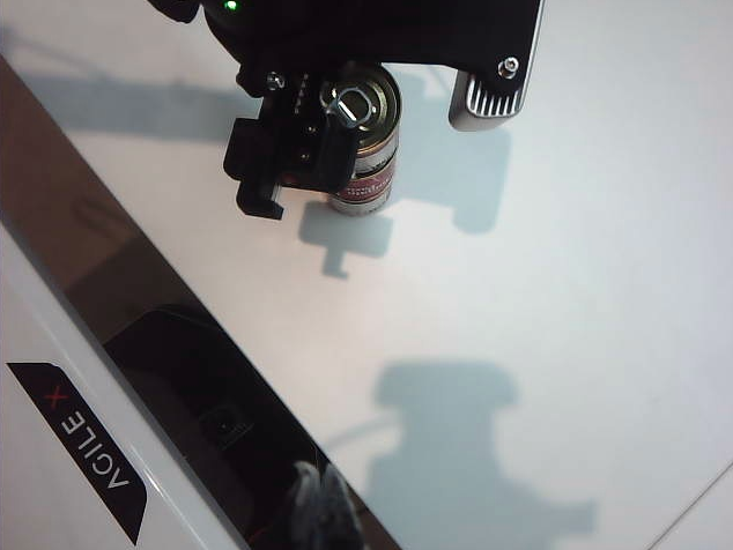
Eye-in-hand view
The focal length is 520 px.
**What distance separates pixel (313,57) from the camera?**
Its depth is about 210 mm.

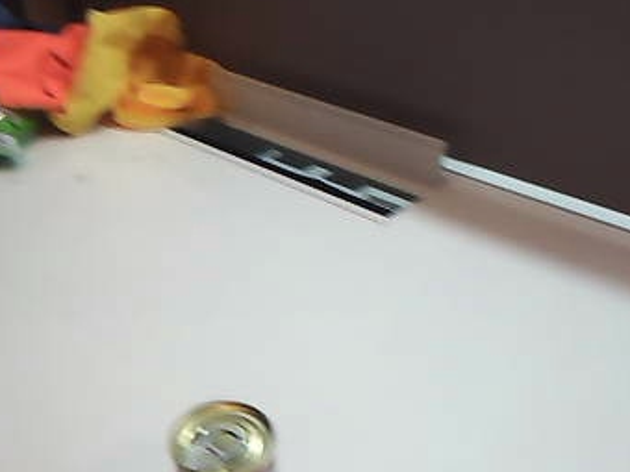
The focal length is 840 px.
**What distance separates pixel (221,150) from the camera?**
Its depth is about 1025 mm.

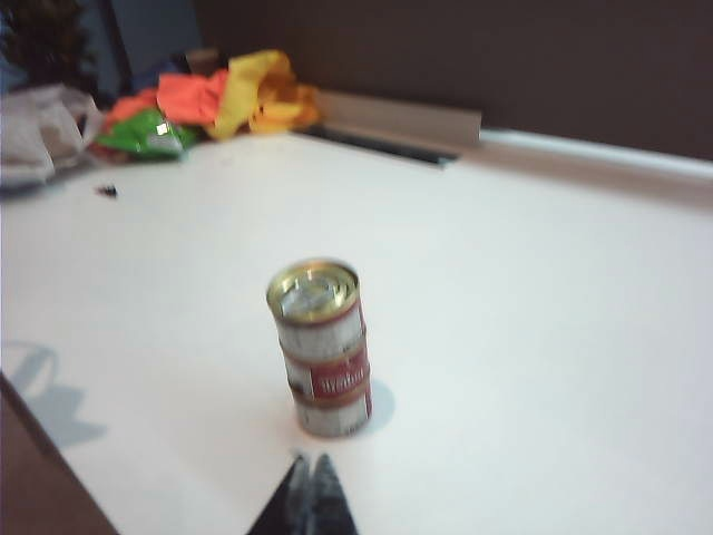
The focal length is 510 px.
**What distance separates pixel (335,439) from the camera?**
Its depth is about 331 mm.

